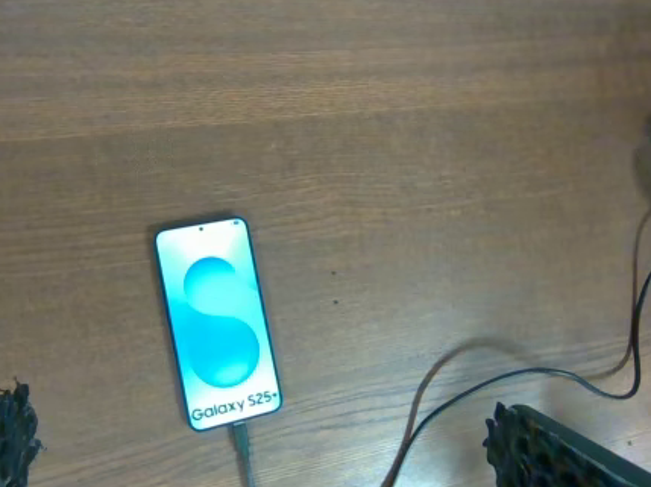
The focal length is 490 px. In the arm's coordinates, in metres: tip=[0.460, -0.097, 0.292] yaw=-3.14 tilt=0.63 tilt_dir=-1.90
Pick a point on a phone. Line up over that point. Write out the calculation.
Phone: pixel (205, 258)
Going straight down, the gripper lands at: (180, 346)
Offset right in the image ≈ 0.017 m
Offset up in the image ≈ 0.068 m
Image right, in the arm's axes = (cos(yaw), sin(yaw)) = (cos(-3.14), sin(-3.14)) = (-1.000, -0.002)
Image up, in the arm's axes = (-sin(yaw), cos(yaw)) = (0.002, -1.000)
Move = offset right * image right + offset up * image up = 0.017 * (-1.000, -0.002) + 0.068 * (0.002, -1.000) = (-0.017, -0.068) m
New position = tip + move = (0.460, -0.097) + (-0.017, -0.068) = (0.443, -0.165) m
Length of the move = sqrt((-0.017)^2 + (-0.068)^2) = 0.070 m
Lined up before the move (within 0.02 m)? 0.070 >= 0.02, so no
